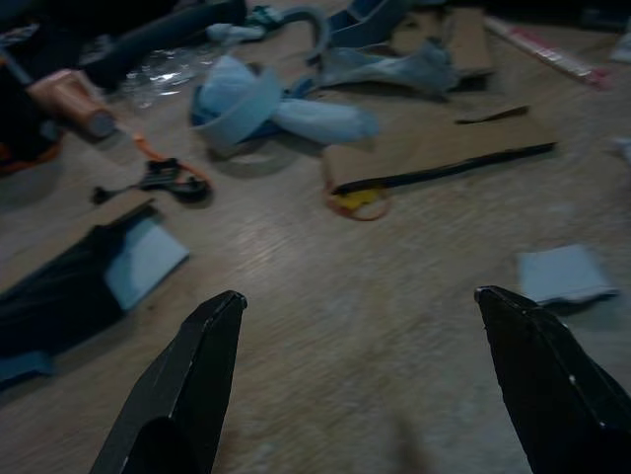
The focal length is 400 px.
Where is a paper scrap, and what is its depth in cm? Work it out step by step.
Location: (564, 274)
Edge pixels: (520, 285), (604, 271)
Size in pixels = √((604 − 520)² + (285 − 271)²) = 85 px
Actual size ≈ 4.2 cm
Depth = focal length × actual size / size in pixels = 400 × 4.2 / 85 = 19.8 cm
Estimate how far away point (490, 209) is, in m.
0.238
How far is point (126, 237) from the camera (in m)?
0.289
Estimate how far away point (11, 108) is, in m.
0.353
